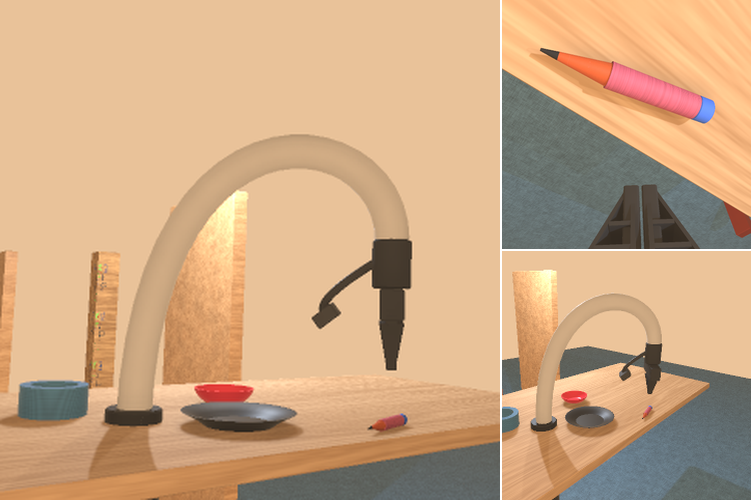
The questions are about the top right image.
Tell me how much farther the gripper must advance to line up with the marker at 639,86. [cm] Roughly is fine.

8cm

